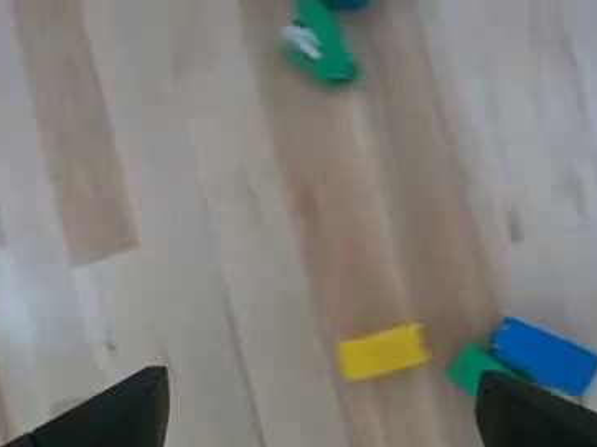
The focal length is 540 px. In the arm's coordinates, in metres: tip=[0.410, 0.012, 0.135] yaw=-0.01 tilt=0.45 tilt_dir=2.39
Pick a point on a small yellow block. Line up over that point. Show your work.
Small yellow block: at (390, 352)
Going straight down, the gripper lands at: (401, 324)
Error right in the image ≈ -0.005 m
Error up in the image ≈ -0.012 m
Image right, in the arm's axes = (cos(yaw), sin(yaw)) = (cos(-0.01), sin(-0.01)) = (1.000, -0.010)
Image up, in the arm's axes = (-sin(yaw), cos(yaw)) = (0.010, 1.000)
Move = error right × image right + error up × image up = -0.005 × (1.000, -0.010) + (-0.012) × (0.010, 1.000) = (-0.005, -0.012) m
New position = tip + move = (0.410, 0.012) + (-0.005, -0.012) = (0.405, 0.000) m
Length of the move = √((-0.005)² + (-0.012)²) = 0.013 m
Lined up to begin with (within 0.02 m)? 0.013 < 0.02, so yes
